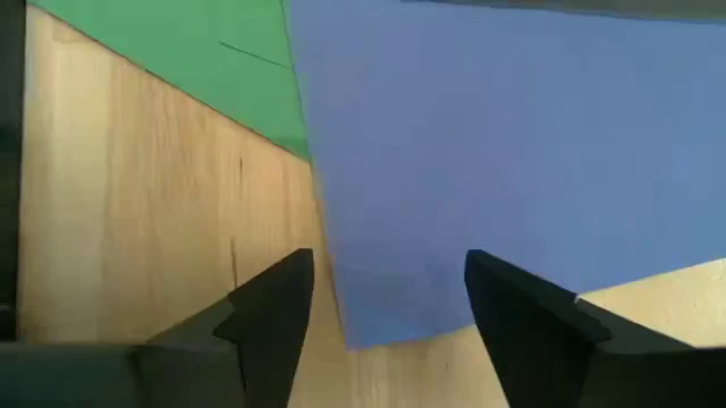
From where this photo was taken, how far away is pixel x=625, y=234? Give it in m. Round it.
Close to 0.13 m.

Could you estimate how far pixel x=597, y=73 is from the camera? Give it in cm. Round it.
Depth: 15 cm.

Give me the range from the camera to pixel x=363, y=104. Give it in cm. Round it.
It's about 13 cm away.

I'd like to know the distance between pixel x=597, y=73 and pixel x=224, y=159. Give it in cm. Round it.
I get 15 cm.

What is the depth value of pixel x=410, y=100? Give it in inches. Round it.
The camera is 5 in from pixel x=410, y=100.

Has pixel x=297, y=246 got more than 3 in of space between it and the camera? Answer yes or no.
Yes.

